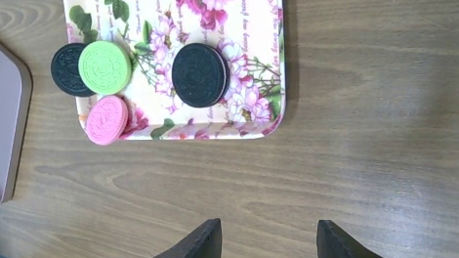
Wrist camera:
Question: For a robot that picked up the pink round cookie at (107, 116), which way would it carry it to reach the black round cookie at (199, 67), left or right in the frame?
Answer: right

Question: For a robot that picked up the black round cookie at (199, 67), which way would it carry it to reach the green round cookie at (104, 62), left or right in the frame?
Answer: left

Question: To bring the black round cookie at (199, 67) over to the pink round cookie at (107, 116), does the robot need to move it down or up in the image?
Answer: down

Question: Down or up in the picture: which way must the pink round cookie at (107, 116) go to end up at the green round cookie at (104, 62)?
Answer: up

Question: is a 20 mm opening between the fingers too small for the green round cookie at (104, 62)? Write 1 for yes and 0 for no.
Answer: 1

